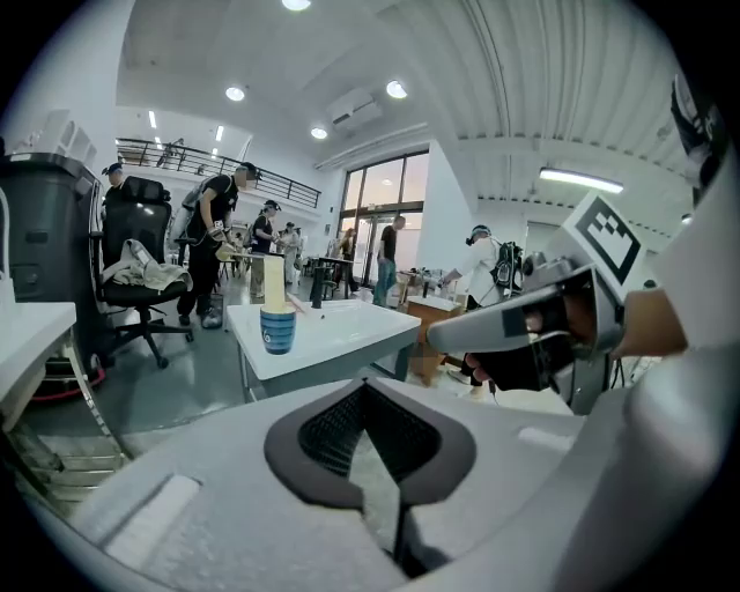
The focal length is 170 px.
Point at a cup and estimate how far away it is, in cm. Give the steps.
Position in the image: (275, 325)
Edges: (261, 330), (294, 330)
Span in the image = 294 - 261 = 33 px
Actual span ≈ 6.6 cm
Depth = focal length * actual span / span in the image = 170 * 6.6 / 33 = 34.0 cm
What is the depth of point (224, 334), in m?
1.176
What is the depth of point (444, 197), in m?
3.621
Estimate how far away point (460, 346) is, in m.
0.115
